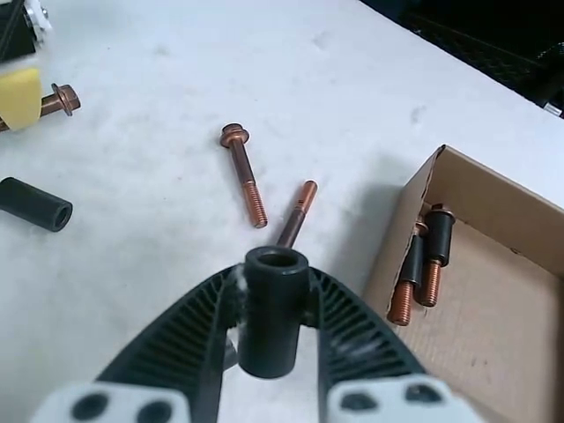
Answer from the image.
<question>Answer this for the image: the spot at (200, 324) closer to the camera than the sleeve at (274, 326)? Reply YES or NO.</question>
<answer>YES</answer>
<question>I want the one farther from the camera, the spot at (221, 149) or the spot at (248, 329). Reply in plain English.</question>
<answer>The more distant is the spot at (221, 149).</answer>
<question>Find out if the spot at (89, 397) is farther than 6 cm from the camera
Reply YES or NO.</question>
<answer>YES</answer>
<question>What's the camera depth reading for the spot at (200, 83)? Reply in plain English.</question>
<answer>The camera is 30.4 cm from the spot at (200, 83).</answer>
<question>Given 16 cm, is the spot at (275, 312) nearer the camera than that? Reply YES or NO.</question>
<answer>YES</answer>
